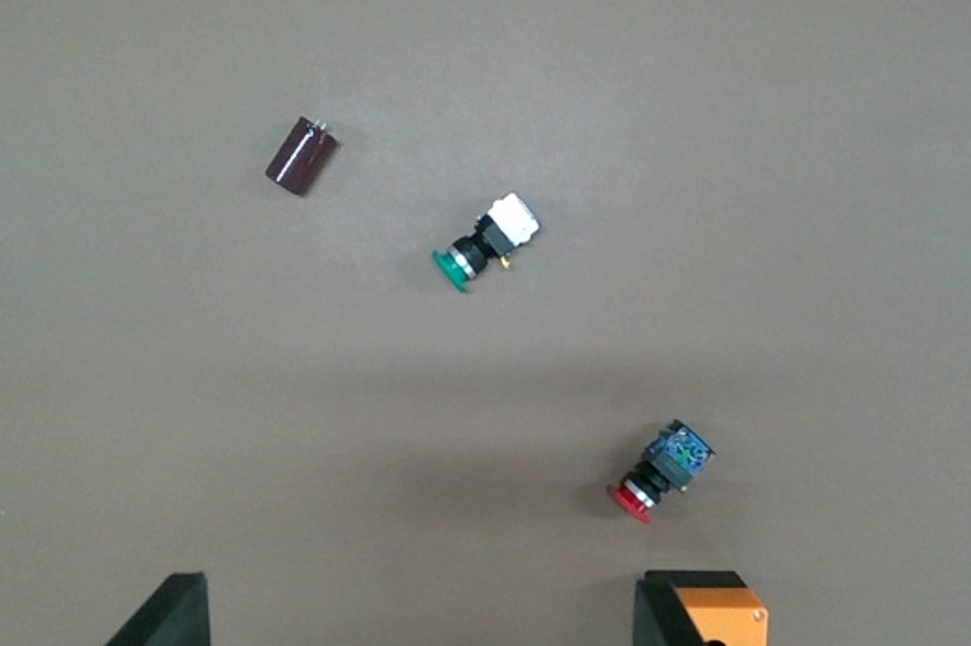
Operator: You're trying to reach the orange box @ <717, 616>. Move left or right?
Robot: right
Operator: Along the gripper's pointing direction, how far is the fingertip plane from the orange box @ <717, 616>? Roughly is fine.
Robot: 34cm
